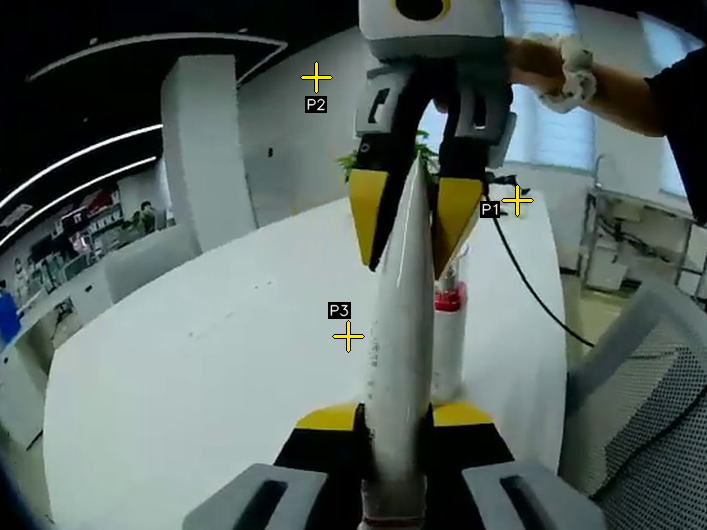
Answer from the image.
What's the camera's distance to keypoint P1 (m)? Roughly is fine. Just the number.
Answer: 1.00
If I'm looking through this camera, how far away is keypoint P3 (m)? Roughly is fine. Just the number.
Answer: 0.39
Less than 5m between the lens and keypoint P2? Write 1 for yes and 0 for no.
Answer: 1
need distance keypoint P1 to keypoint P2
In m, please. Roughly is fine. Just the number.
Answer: 2.39
